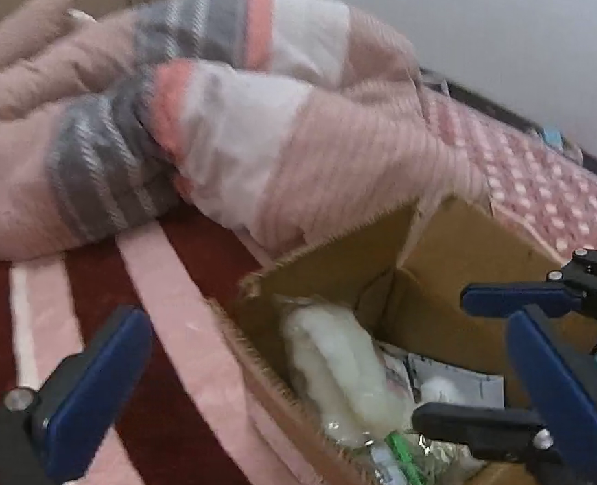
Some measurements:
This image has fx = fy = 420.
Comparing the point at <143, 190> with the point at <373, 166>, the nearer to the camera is the point at <373, 166>.
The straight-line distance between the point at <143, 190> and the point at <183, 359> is 23.2 centimeters.
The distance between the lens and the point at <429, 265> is 29.2 centimeters.
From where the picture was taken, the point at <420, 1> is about 209.0 centimeters away.
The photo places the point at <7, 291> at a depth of 42.5 centimeters.
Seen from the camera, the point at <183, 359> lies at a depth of 36.8 centimeters.
